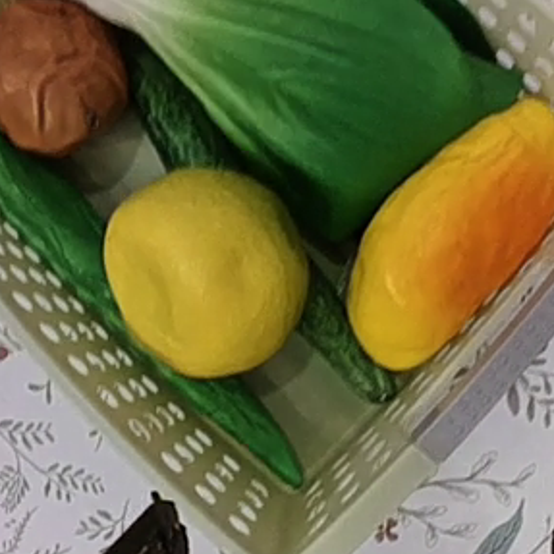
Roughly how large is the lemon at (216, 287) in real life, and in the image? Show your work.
Physical size ~ 6.9 cm
Edges: (162, 177), (256, 366)
Size in pixels = sqrt((256 - 162)**2 + (366 - 177)**2) = 211 px
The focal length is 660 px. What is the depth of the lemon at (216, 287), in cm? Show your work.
Distance = focal length * physical size / size in pixels = 660 * 6.9 / 211 = 21.6 cm
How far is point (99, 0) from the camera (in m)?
0.239
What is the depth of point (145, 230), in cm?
20.4
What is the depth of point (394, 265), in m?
0.226
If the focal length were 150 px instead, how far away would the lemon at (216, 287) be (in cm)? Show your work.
Distance = focal length * physical size / size in pixels = 150 * 6.9 / 211 = 4.9 cm
